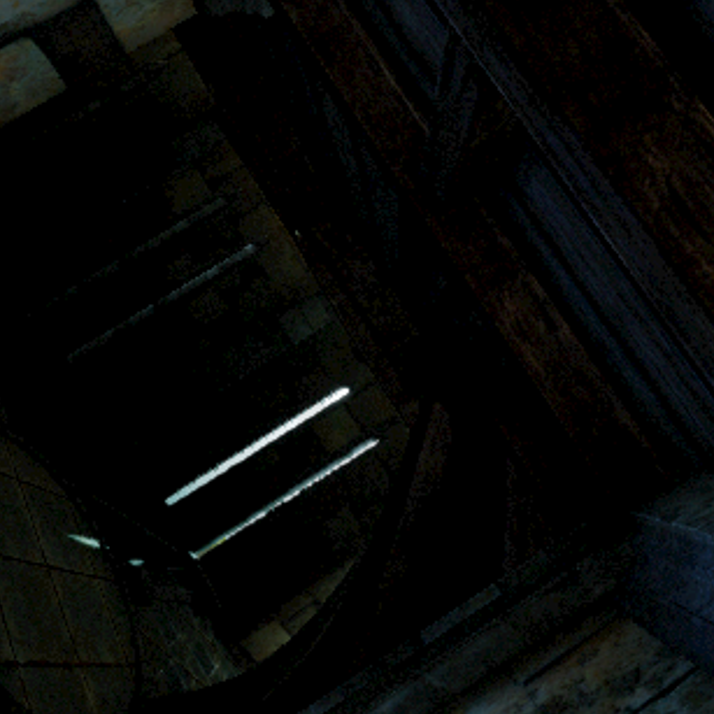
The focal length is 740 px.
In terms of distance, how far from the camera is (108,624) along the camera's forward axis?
814cm

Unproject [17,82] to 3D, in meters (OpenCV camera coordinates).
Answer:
(-1.62, -1.32, 3.41)

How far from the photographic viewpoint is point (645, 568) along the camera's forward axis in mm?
2727

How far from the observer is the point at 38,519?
7927mm

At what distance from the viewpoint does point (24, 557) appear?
725cm

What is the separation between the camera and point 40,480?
8481 mm

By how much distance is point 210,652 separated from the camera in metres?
10.6

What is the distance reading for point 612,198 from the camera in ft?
5.07

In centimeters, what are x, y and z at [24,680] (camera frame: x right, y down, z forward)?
(-270, 257, 623)

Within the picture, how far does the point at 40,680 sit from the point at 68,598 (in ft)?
4.10

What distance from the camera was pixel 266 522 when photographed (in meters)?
11.6

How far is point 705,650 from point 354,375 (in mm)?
9924

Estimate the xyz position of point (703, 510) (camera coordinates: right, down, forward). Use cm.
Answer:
(112, 48, 249)

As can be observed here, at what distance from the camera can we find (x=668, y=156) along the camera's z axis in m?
1.52

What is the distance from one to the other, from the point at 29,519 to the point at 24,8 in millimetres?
5995
